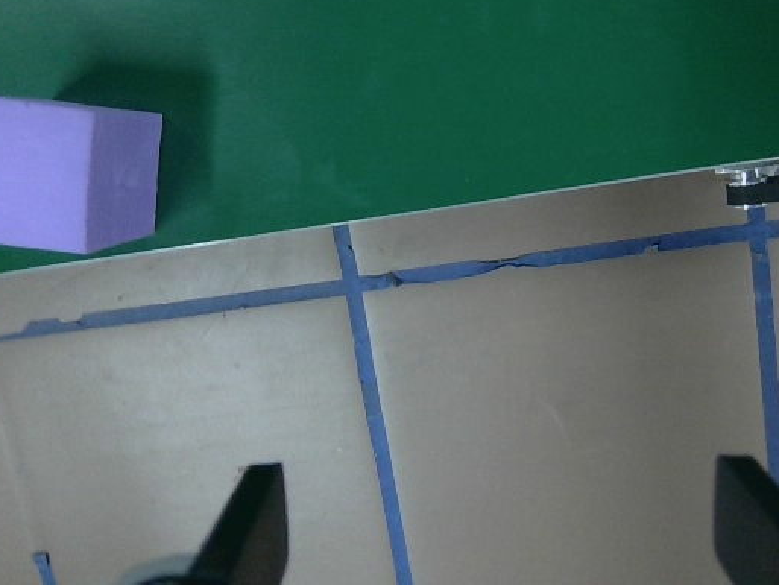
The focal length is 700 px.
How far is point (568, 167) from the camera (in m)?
0.335
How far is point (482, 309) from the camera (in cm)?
42.6
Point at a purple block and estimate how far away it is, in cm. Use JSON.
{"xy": [56, 173], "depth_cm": 29.3}
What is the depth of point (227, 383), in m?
0.446
